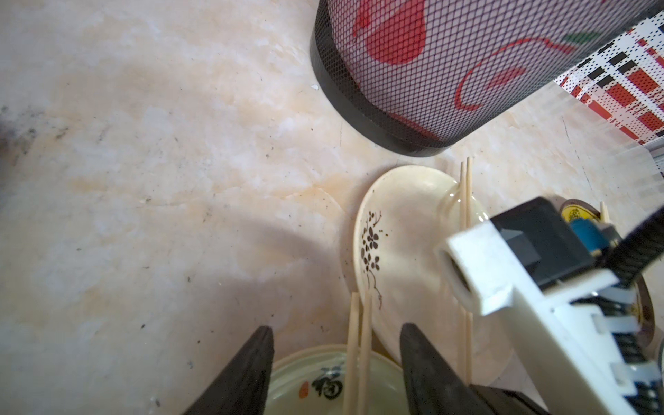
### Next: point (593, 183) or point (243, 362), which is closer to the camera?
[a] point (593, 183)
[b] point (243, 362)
b

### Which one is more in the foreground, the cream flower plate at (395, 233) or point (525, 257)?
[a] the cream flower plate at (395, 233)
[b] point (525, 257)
b

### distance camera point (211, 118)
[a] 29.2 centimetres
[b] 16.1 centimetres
b

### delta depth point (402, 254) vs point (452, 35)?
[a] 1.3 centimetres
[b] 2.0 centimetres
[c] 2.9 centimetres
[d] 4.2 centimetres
d

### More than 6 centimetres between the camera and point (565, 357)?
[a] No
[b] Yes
b

